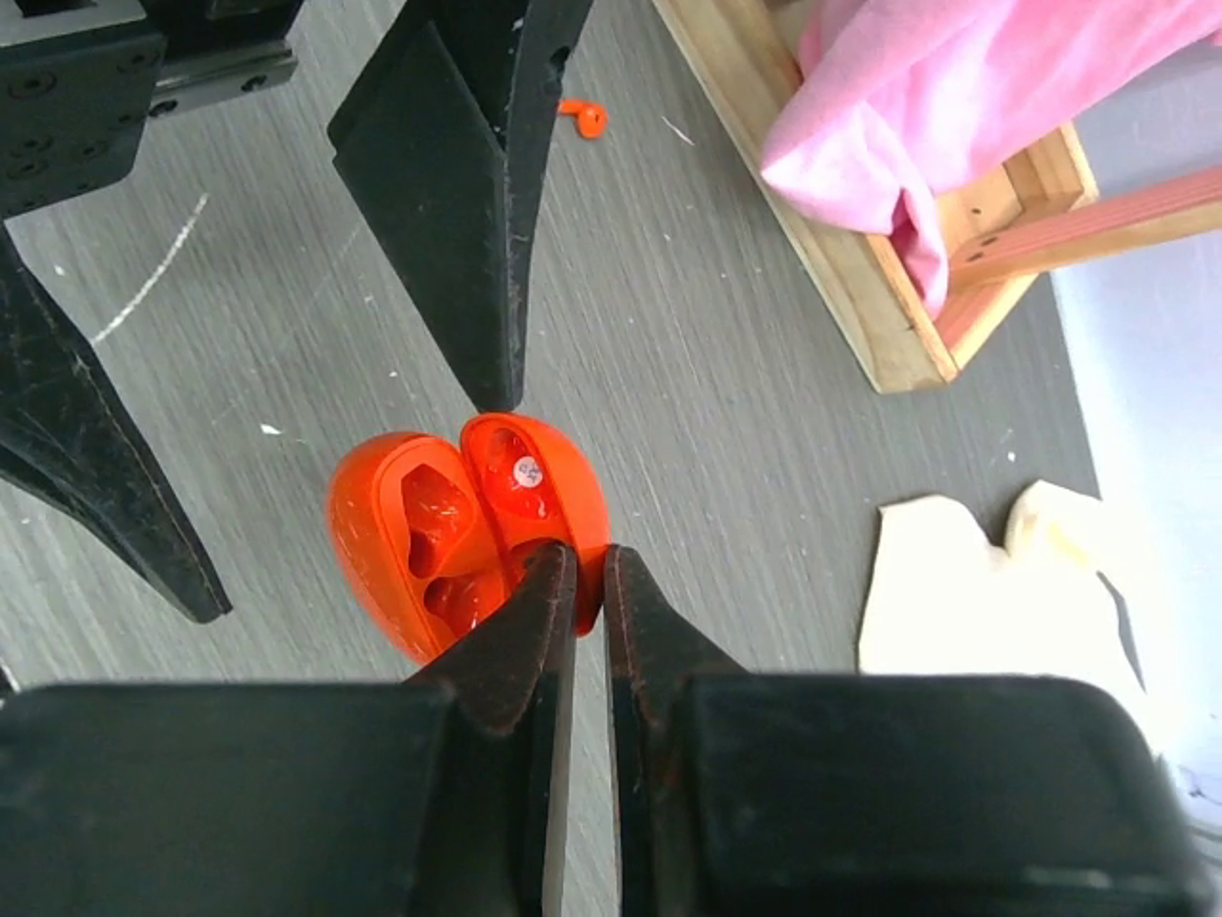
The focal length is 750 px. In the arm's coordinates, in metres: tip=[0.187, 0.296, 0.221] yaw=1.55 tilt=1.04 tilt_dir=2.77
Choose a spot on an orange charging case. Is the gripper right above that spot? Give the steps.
Orange charging case: pixel (440, 526)
Where the gripper would land: (357, 534)
Offset right in the picture ≈ -0.030 m, ignoring height (the point only appears right of the landing spot because of the viewpoint)
Offset up in the picture ≈ 0.006 m
Picture right, in the arm's axes = (cos(yaw), sin(yaw)) = (cos(1.55), sin(1.55)) = (0.021, 1.000)
Picture up, in the arm's axes = (-sin(yaw), cos(yaw)) = (-1.000, 0.021)
Move = offset right × picture right + offset up × picture up = -0.030 × (0.021, 1.000) + 0.006 × (-1.000, 0.021) = (-0.007, -0.030) m
Goal = tip + move = (0.187, 0.296) + (-0.007, -0.030) = (0.180, 0.266) m
Distance to move = √((-0.007)² + (-0.030)²) = 0.031 m
Lined up (within 0.02 m)? 0.031 ≥ 0.02, so no
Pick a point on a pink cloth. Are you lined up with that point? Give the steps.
Pink cloth: pixel (923, 90)
Where the gripper would land: (357, 534)
Offset right in the picture ≈ 0.278 m
Offset up in the picture ≈ 0.242 m
Picture right, in the arm's axes = (cos(yaw), sin(yaw)) = (cos(1.55), sin(1.55)) = (0.021, 1.000)
Picture up, in the arm's axes = (-sin(yaw), cos(yaw)) = (-1.000, 0.021)
Move = offset right × picture right + offset up × picture up = 0.278 × (0.021, 1.000) + 0.242 × (-1.000, 0.021) = (-0.236, 0.283) m
Goal = tip + move = (0.187, 0.296) + (-0.236, 0.283) = (-0.049, 0.579) m
Distance to move = √((-0.236)² + 0.283²) = 0.368 m
Lined up (within 0.02 m)? 0.368 ≥ 0.02, so no
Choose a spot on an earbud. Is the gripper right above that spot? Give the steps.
Earbud: pixel (592, 115)
Where the gripper would land: (357, 534)
Offset right in the picture ≈ 0.105 m
Offset up in the picture ≈ 0.209 m
Picture right, in the arm's axes = (cos(yaw), sin(yaw)) = (cos(1.55), sin(1.55)) = (0.021, 1.000)
Picture up, in the arm's axes = (-sin(yaw), cos(yaw)) = (-1.000, 0.021)
Move = offset right × picture right + offset up × picture up = 0.105 × (0.021, 1.000) + 0.209 × (-1.000, 0.021) = (-0.207, 0.109) m
Goal = tip + move = (0.187, 0.296) + (-0.207, 0.109) = (-0.020, 0.405) m
Distance to move = √((-0.207)² + 0.109²) = 0.234 m
Lined up (within 0.02 m)? 0.234 ≥ 0.02, so no
